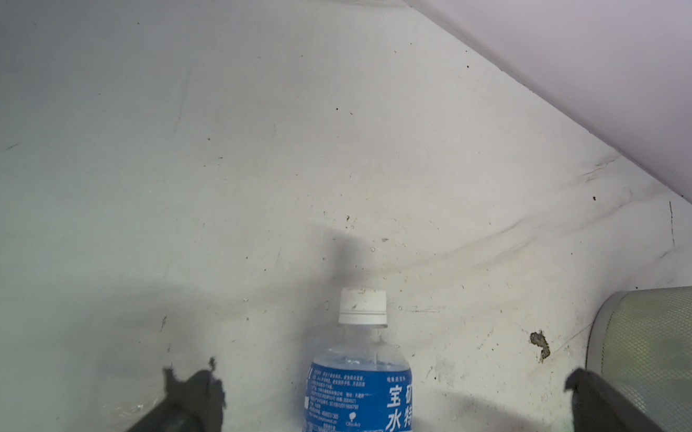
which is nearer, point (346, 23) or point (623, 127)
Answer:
point (346, 23)
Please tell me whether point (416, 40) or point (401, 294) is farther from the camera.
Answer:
point (416, 40)
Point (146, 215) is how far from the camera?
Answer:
22.6 cm
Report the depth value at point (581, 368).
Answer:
34.8 cm
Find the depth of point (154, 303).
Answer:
22.1 cm
